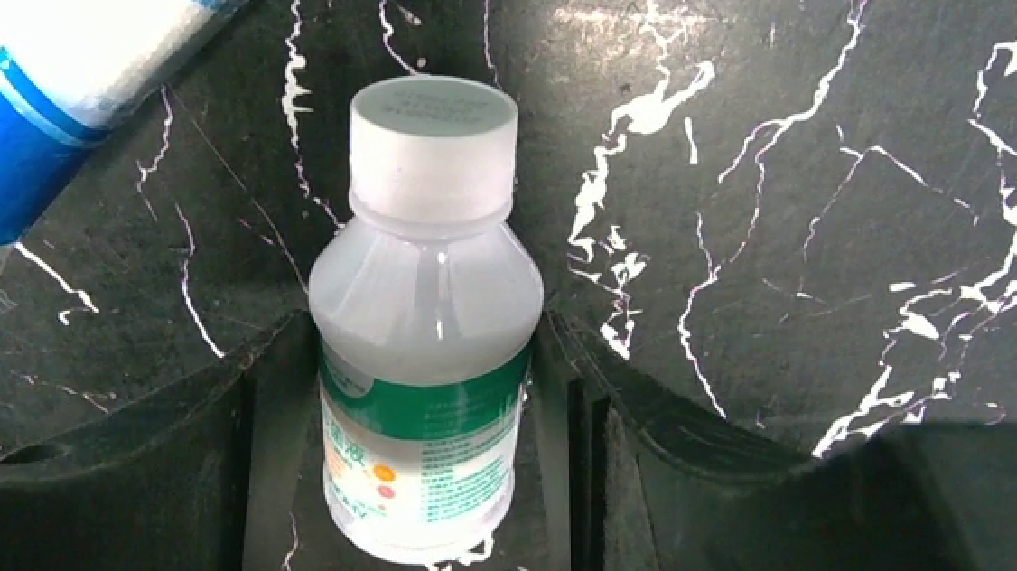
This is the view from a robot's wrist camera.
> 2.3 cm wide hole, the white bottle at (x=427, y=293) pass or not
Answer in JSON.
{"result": false}
